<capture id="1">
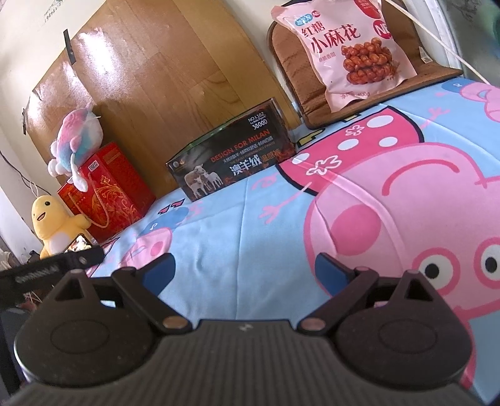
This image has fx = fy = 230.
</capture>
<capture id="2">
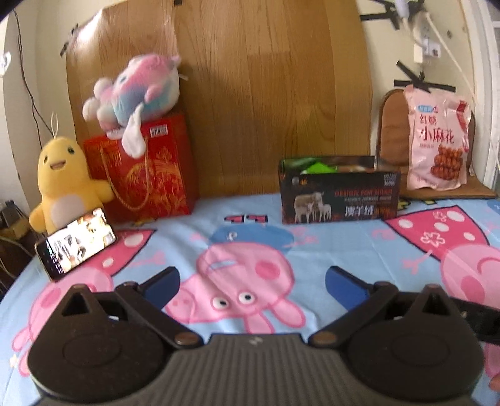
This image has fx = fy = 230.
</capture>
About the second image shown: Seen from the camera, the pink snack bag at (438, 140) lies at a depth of 36.1 centimeters.
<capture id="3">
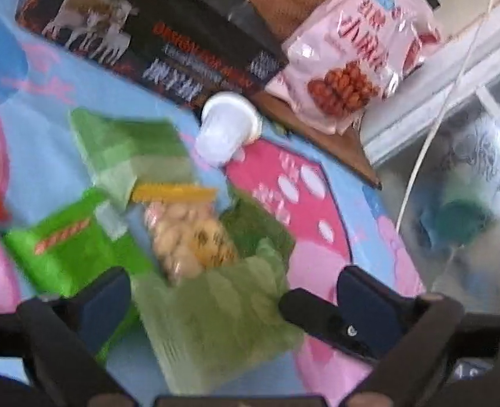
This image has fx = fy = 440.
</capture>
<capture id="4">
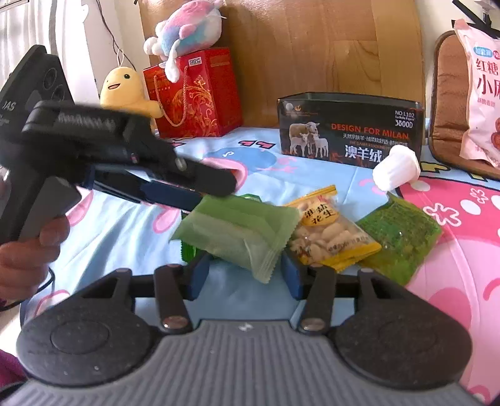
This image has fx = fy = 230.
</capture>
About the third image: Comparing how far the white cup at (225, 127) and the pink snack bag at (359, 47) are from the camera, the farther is the pink snack bag.
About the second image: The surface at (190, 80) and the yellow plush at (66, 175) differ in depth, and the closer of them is the yellow plush at (66, 175).
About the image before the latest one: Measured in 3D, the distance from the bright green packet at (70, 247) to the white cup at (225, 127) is 17.5 centimeters.
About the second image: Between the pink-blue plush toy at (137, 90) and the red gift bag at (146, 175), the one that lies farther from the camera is the red gift bag.
